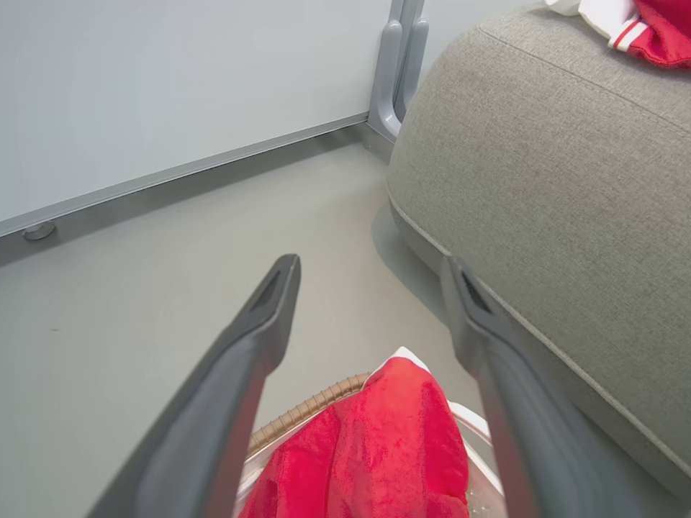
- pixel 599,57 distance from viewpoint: 25.9cm
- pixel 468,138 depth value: 32.3cm
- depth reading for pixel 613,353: 29.1cm
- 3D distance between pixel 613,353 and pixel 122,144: 57.0cm
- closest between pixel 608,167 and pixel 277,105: pixel 608,167
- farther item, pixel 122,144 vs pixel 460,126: pixel 122,144
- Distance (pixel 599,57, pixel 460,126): 12.1cm
